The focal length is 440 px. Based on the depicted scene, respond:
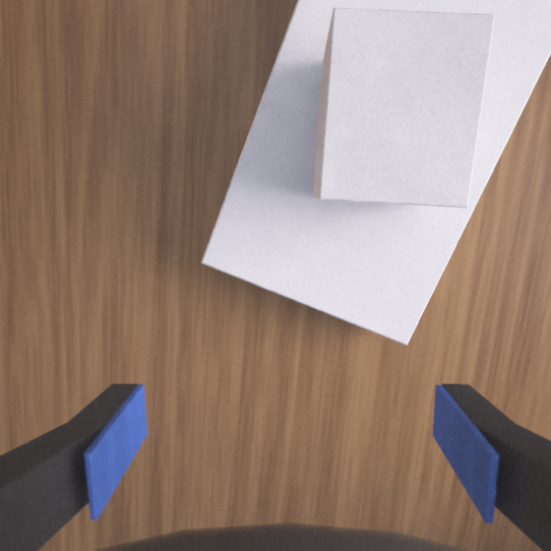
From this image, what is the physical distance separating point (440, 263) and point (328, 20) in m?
0.111

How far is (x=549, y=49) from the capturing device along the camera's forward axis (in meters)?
0.172

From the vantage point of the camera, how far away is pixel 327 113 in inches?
5.10

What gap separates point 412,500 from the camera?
24.5cm

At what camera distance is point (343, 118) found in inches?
5.10

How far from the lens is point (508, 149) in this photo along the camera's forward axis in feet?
0.675

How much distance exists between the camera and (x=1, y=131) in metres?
0.216

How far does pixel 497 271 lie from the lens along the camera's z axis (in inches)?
8.55

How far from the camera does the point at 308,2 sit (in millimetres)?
173

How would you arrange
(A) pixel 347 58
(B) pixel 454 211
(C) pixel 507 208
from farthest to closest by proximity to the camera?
1. (C) pixel 507 208
2. (B) pixel 454 211
3. (A) pixel 347 58

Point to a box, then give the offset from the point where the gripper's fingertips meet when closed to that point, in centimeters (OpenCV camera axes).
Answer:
(360,241), offset (3.4, -4.9, 7.9)

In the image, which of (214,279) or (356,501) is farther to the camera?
(356,501)

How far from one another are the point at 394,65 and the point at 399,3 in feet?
0.218

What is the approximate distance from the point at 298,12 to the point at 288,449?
8.39 inches

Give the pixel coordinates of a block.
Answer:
[400,106]

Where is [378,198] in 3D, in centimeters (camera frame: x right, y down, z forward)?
(3.2, -2.4, 13.4)

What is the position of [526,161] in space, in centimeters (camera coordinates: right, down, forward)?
(11.9, -5.4, 20.6)

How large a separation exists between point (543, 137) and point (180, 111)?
6.77 inches

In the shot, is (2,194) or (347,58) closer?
(347,58)
